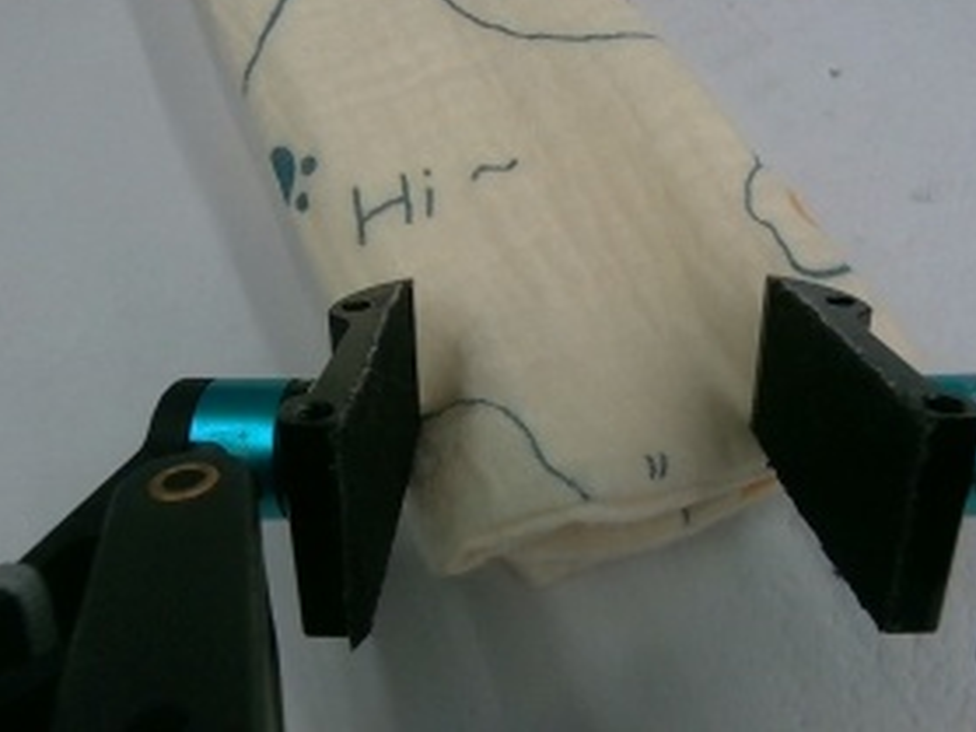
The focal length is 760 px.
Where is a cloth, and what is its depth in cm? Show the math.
Location: (501, 155)
Edge pixels: (314, 259), (700, 94)
Span in the image = √((700 − 314)² + (259 − 94)²) = 420 px
True span ≈ 7.2 cm
Depth = focal length × true span / span in the image = 760 × 7.2 / 420 = 13.0 cm
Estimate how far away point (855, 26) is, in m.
0.153
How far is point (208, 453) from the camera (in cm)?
6.8
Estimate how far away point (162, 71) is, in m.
0.162
